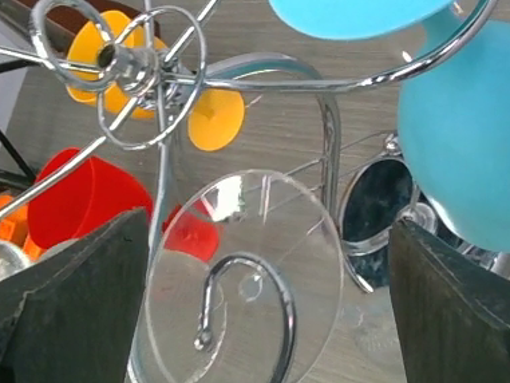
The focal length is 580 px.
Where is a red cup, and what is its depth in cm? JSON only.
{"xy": [99, 192], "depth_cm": 45.8}
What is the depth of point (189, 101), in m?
0.21
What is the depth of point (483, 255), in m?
0.42
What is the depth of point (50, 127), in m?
0.78
